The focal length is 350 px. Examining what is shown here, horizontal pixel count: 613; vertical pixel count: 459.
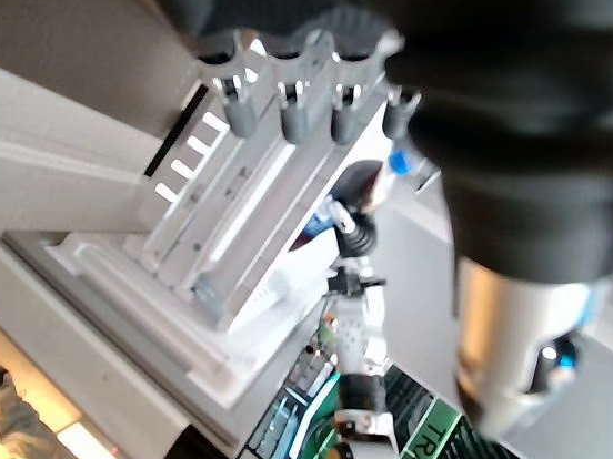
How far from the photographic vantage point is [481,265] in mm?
72

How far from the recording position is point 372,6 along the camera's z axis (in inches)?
2.40

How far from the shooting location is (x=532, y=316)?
0.07 metres

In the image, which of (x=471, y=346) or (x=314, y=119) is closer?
(x=471, y=346)

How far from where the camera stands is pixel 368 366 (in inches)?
17.04

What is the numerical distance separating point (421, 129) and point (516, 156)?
19 mm

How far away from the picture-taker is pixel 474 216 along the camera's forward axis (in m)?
0.07

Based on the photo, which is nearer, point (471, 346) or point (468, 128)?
point (468, 128)

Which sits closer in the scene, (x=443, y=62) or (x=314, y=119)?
(x=443, y=62)

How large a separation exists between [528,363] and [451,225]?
0.04m

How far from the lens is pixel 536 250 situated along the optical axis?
62 millimetres

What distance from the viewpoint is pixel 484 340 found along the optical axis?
0.08 meters

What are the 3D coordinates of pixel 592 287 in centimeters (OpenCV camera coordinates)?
(5.6, 1.1, 6.5)

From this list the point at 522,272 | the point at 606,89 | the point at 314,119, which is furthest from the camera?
the point at 314,119

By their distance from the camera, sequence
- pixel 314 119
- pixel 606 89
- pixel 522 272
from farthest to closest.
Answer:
pixel 314 119
pixel 522 272
pixel 606 89

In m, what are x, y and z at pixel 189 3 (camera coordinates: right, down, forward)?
(-0.024, -0.046, 0.075)

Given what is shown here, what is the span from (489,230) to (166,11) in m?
0.08

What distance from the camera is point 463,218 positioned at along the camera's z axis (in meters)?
0.07

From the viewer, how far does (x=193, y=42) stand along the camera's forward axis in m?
0.09

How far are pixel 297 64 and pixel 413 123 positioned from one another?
4.67 inches

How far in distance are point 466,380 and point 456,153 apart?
6.6 centimetres

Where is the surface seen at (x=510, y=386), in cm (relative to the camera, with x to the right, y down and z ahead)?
(5.2, 4.0, 8.4)

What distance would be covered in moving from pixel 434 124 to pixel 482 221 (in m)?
0.02
